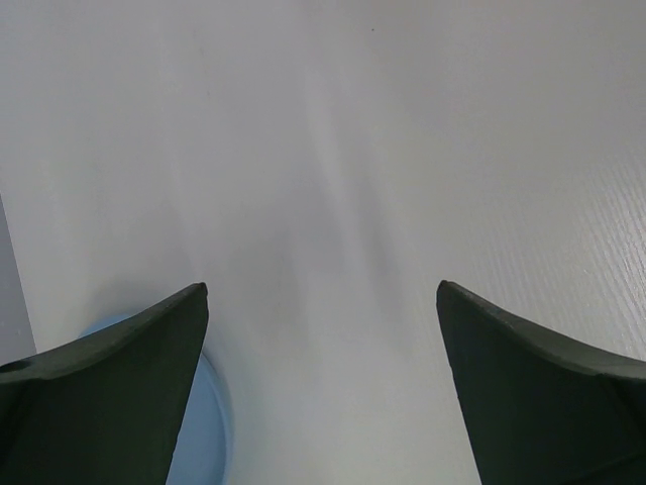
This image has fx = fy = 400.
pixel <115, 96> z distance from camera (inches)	15.0
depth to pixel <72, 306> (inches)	16.2
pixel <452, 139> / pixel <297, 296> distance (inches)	6.5
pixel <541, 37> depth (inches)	10.0
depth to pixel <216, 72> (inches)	13.4
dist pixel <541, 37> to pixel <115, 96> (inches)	14.5
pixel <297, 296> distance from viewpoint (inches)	12.5
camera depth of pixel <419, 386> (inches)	11.3
